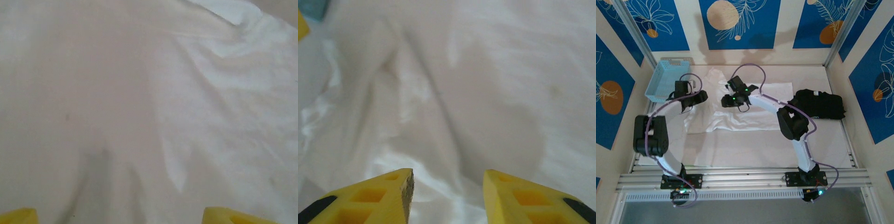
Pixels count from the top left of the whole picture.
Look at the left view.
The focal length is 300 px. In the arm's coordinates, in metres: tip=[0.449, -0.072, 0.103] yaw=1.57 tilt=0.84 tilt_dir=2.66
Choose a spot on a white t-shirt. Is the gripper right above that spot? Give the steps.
White t-shirt: at (123, 95)
Where the gripper would land: (52, 211)
Error right in the image ≈ 0.042 m
Error up in the image ≈ 0.070 m
Image right, in the arm's axes = (cos(yaw), sin(yaw)) = (cos(1.57), sin(1.57)) = (0.001, 1.000)
Image up, in the arm's axes = (-sin(yaw), cos(yaw)) = (-1.000, 0.001)
Move = error right × image right + error up × image up = 0.042 × (0.001, 1.000) + 0.070 × (-1.000, 0.001) = (-0.070, 0.042) m
Target = tip + move = (0.449, -0.072) + (-0.070, 0.042) = (0.379, -0.030) m
Distance to move = √((-0.070)² + 0.042²) = 0.082 m
Lined up (within 0.02 m)? 0.082 ≥ 0.02, so no
